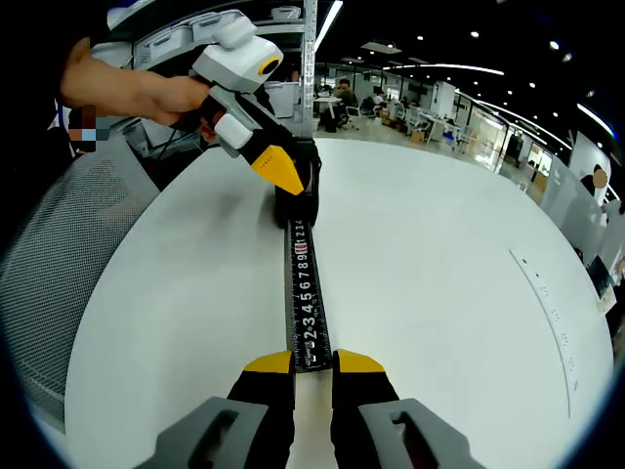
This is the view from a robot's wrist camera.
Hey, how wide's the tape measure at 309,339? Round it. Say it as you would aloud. one inch
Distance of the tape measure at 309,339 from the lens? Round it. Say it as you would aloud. five inches
